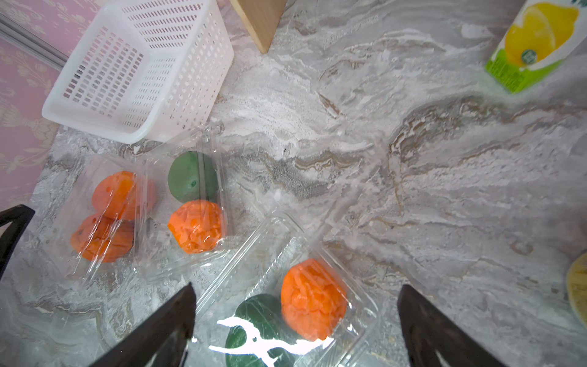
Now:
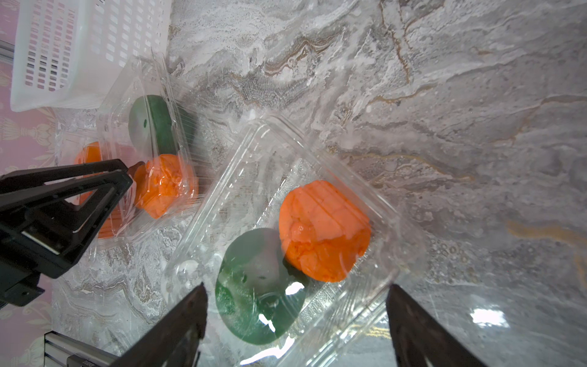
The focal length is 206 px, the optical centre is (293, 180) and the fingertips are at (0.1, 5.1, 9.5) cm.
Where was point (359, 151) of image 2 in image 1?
[360, 252]
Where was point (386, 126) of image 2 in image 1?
[381, 241]
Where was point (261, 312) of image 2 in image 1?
out of view
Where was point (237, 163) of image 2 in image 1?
[259, 233]
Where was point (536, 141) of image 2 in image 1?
[474, 284]
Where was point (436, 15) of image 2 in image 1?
[422, 178]
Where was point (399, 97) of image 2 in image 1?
[393, 223]
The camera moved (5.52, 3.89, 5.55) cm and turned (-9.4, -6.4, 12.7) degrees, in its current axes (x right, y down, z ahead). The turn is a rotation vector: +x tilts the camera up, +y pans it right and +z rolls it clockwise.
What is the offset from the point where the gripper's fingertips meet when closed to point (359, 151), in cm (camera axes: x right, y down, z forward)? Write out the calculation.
Same point in image 1: (360, 252)
Lens distortion: small, but non-square pixels can throw off triangulation
Depth by eye ≈ 16.9 cm
Right of the camera ≈ 5.5 cm
Down from the camera ≈ -2.2 cm
Offset = (right, down, depth) - fingertips = (5.5, -2.2, 16.9) - (0.1, 5.1, 9.5) = (5.4, -7.3, 7.4) cm
Would the fingertips close on that exact spot? no
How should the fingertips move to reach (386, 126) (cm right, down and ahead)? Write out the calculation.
Same point in image 1: (381, 241)
Lens distortion: small, but non-square pixels can throw off triangulation
Depth by eye ≈ 16.0 cm
Right of the camera ≈ 7.2 cm
Down from the camera ≈ -3.9 cm
Offset = (right, down, depth) - fingertips = (7.2, -3.9, 16.0) - (0.1, 5.1, 9.5) = (7.1, -9.0, 6.5) cm
Would the fingertips close on that exact spot? no
